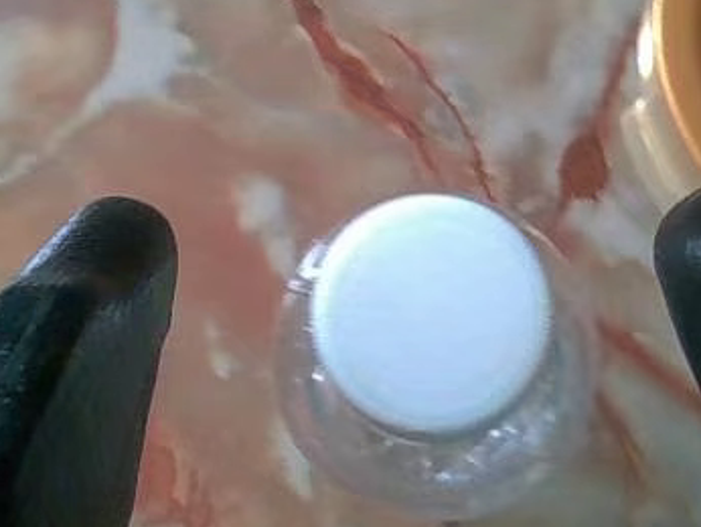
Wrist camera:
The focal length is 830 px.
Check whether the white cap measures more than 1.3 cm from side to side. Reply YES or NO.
YES
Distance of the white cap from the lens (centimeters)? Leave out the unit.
9.7
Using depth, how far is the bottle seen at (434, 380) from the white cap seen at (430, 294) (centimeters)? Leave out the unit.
1.0
